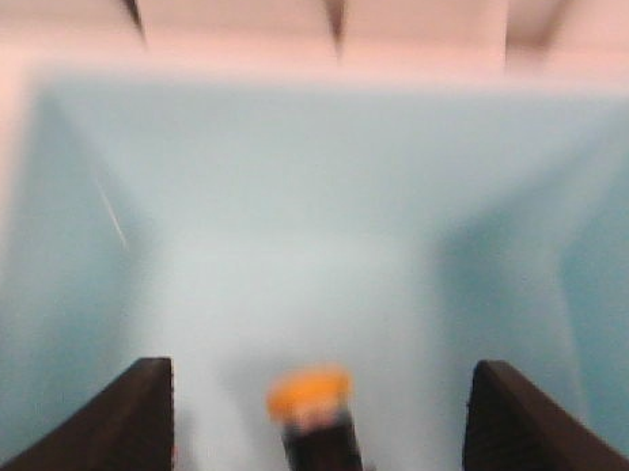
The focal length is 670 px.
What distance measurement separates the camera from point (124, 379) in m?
0.101

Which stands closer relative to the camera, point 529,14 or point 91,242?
point 91,242

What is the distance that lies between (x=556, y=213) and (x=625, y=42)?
0.149 meters

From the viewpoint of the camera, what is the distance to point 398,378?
0.993 ft

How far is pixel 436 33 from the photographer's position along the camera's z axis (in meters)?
0.383

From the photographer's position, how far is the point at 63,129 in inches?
10.29

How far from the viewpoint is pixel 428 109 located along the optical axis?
25.6 cm

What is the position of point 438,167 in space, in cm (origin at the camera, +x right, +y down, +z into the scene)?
(5.3, -2.9, 28.5)

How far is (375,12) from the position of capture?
0.373 metres

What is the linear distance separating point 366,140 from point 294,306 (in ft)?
0.299

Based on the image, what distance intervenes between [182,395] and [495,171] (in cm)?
16.7

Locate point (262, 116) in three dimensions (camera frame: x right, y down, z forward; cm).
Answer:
(-2.0, -4.6, 26.0)

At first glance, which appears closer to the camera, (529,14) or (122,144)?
(122,144)

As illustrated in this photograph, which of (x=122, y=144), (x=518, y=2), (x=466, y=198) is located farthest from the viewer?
(x=518, y=2)

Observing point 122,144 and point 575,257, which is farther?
point 575,257

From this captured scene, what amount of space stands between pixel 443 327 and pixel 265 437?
97mm

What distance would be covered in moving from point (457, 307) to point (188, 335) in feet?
0.419

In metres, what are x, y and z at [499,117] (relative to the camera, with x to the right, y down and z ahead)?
(0.071, -0.046, 0.259)

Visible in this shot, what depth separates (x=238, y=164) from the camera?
0.935ft

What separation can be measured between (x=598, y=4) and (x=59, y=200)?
0.295m

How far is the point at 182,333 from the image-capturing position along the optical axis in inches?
12.16

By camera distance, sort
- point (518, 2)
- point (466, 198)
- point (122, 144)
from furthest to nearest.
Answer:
point (518, 2), point (466, 198), point (122, 144)

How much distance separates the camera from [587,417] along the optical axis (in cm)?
28.6
